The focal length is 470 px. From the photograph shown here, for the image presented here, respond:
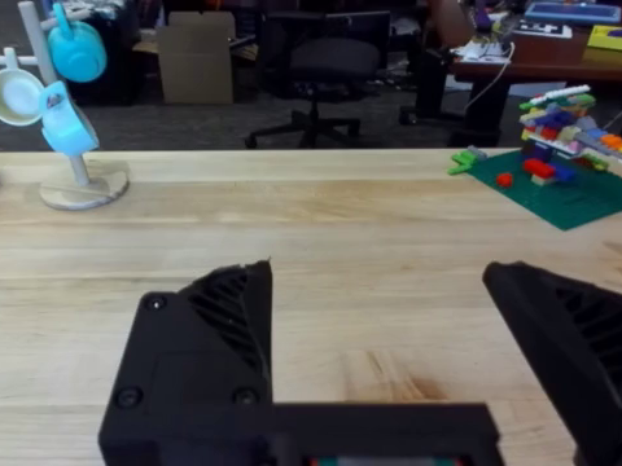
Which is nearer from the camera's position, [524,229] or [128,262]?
[128,262]

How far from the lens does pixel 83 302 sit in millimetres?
402

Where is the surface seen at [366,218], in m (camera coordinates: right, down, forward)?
(0.061, -0.017, 0.532)

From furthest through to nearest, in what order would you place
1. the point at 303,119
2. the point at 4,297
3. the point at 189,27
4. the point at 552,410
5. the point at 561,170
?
1. the point at 189,27
2. the point at 303,119
3. the point at 561,170
4. the point at 4,297
5. the point at 552,410

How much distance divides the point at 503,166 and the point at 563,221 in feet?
0.40

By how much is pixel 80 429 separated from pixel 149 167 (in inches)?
14.86

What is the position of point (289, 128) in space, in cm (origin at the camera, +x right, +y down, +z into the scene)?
(-11.7, -55.9, 253.5)

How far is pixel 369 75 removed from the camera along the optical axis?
210.0 cm

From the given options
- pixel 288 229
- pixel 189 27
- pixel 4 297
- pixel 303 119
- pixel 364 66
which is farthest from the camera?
pixel 189 27

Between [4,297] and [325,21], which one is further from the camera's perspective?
[325,21]

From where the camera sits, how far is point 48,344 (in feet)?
1.19

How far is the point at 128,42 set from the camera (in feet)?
9.76

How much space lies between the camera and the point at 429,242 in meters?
0.50

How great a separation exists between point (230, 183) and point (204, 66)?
8.547 feet

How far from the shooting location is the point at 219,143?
2.64 metres

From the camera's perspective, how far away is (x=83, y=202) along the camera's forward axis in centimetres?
52.1

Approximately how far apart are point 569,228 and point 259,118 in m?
2.57

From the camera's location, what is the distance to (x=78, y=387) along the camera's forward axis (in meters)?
0.33

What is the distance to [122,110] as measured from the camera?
2.99 metres

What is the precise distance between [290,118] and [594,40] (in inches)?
66.35

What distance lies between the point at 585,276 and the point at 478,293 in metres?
0.11

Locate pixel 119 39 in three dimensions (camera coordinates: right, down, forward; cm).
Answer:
(-118.2, -119.8, 284.2)

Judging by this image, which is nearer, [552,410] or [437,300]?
[552,410]
